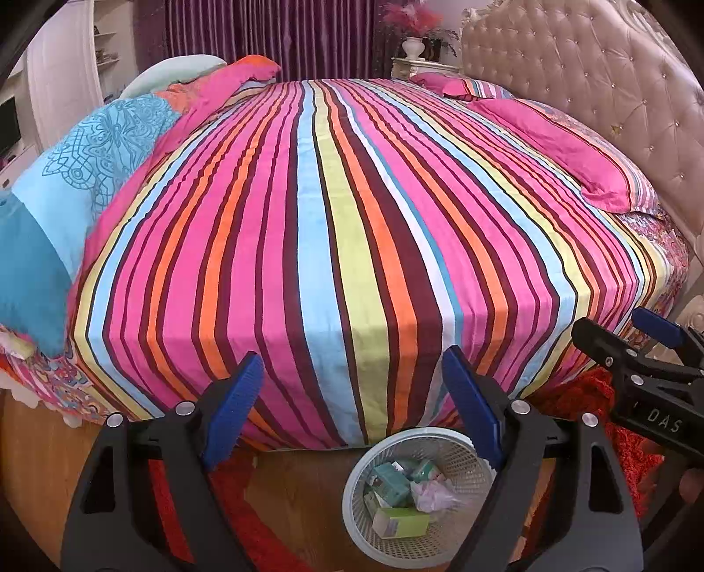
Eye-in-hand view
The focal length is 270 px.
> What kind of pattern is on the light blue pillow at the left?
A dark blue ornate, lacy design
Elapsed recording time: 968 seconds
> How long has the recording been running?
The recording has been running for 968 seconds.
> Looking at this photo, what's the depth of the spot at pixel [429, 242]? Roughly is fine.
27 centimetres
> The striped bed near [343, 229] is how far from the spot at pixel [528, 199]? Roughly is fine.
31 centimetres
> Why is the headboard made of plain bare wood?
It isn't bare wood; the headboard is padded and tufted in a beige color.
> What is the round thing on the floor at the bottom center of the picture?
A waste basket
> Which is further off, the striped bed near [343, 229] or the spot at pixel [528, 199]?
the spot at pixel [528, 199]
